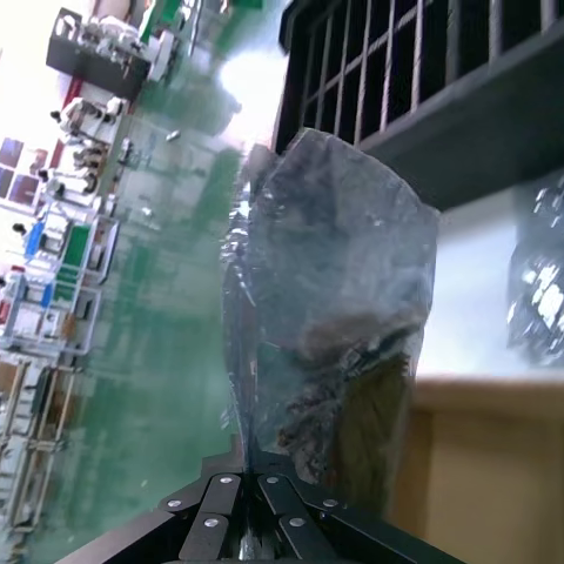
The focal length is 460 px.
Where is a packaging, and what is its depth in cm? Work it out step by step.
Location: (556, 273)
Opposite edges: (556, 173), (556, 364)
Size in the image = 364 - 173 = 191 px
Physical size ≈ 16.4 cm
Distance from the camera = focal length * physical size / size in the image = 460 * 16.4 / 191 = 39.5 cm
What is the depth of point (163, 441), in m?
3.176
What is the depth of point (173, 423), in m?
3.115
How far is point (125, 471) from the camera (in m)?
3.729
